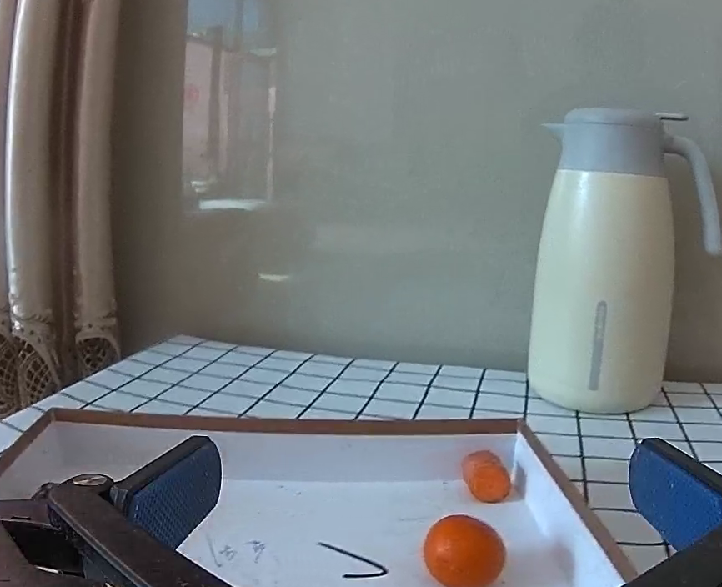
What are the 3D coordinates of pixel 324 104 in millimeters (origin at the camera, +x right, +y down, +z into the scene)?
(-44, -215, 691)

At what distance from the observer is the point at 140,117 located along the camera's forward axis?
0.761 metres

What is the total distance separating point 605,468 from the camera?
42.8 centimetres

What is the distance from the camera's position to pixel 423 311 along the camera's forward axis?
69.3 centimetres

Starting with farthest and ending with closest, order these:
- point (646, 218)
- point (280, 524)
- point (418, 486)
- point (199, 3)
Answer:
1. point (199, 3)
2. point (646, 218)
3. point (418, 486)
4. point (280, 524)

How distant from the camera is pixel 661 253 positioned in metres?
0.503

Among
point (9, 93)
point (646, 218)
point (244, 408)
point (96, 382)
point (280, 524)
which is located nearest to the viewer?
point (280, 524)

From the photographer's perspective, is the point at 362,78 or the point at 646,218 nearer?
the point at 646,218

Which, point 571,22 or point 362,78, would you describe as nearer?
point 571,22

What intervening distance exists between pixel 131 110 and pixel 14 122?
17.1 centimetres

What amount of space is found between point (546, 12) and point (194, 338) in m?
0.555

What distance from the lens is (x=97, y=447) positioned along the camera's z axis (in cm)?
40.0

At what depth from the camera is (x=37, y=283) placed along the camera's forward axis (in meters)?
0.679

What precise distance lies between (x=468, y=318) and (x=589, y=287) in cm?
19.1

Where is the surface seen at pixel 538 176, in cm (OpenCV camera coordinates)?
(18.6, -12.5, 63.5)

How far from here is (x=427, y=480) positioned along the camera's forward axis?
0.409 meters

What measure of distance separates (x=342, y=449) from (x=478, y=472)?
0.298 feet

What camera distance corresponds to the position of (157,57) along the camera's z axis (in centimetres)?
74.2

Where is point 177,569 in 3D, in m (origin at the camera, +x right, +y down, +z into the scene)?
(-0.024, 0.035, 0.073)

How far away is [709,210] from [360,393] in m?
0.365

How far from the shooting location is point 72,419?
1.303 feet

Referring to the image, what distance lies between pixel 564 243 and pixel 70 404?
46.6 centimetres

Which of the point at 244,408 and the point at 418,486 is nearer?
the point at 418,486
